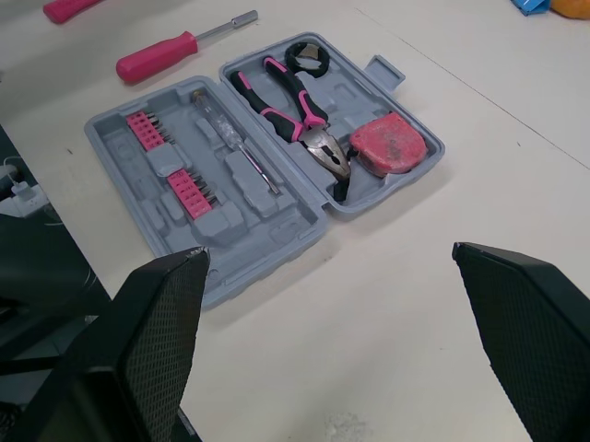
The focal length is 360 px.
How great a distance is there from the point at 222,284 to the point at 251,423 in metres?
0.090

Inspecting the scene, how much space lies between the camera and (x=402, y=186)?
1.071ft

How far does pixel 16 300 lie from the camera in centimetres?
38.2

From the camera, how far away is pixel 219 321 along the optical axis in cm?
25.8

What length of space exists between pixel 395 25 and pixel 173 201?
1.204ft

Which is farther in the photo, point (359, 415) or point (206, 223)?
point (206, 223)

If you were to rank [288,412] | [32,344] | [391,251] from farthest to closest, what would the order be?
[32,344] → [391,251] → [288,412]

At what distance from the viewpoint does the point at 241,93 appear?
348 mm

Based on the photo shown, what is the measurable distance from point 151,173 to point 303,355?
0.192 m

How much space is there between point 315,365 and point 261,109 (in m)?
0.228

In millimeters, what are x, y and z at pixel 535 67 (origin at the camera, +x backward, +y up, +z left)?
(-431, 189, -282)

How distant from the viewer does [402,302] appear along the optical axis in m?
0.272

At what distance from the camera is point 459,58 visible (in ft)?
1.415

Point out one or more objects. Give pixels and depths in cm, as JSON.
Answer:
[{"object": "case", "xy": [276, 231], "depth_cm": 28.6}]

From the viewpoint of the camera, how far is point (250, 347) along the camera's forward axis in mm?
251

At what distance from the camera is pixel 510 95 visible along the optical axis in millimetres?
402

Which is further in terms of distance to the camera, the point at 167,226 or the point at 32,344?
the point at 32,344

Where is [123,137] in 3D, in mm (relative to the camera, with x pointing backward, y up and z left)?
(-325, 79, 157)
